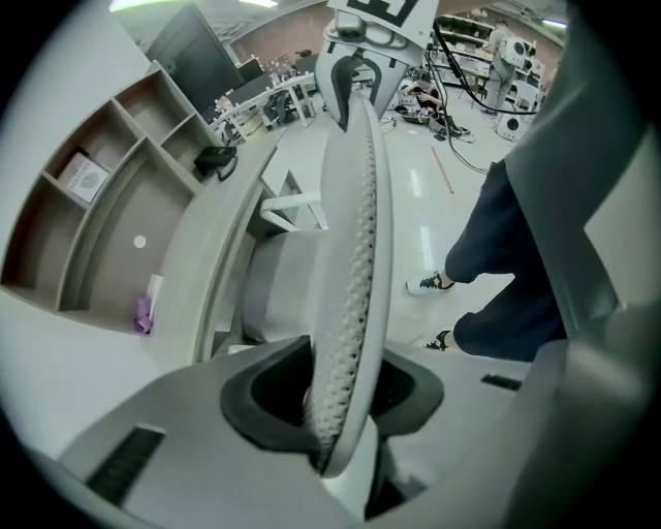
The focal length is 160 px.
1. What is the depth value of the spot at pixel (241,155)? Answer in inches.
approximately 22.4 inches
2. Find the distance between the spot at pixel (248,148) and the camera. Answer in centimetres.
approximately 58.1 centimetres
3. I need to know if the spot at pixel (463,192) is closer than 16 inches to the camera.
no
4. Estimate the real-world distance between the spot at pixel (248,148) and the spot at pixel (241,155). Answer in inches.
approximately 2.1 inches
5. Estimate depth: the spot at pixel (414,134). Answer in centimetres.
approximately 135.0 centimetres
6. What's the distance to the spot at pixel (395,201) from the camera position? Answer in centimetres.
approximately 109.2 centimetres
